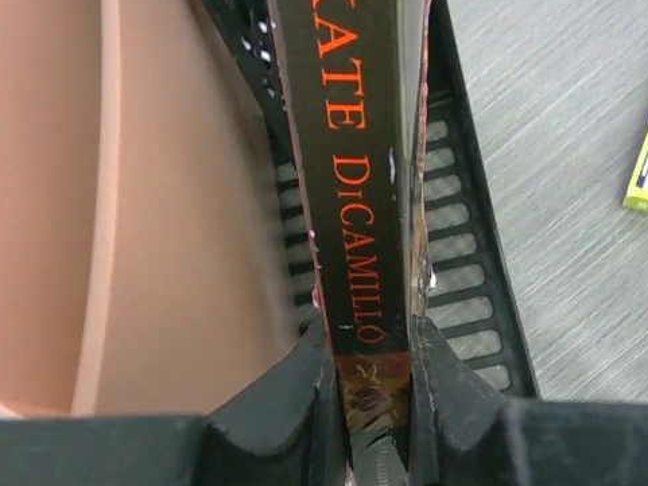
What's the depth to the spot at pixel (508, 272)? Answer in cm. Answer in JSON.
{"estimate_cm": 39.0}
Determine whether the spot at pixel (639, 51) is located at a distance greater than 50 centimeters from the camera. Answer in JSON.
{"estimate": false}
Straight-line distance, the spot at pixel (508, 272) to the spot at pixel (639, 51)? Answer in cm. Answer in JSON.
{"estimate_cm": 19.6}
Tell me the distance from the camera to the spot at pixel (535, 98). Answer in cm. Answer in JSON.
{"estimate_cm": 42.6}
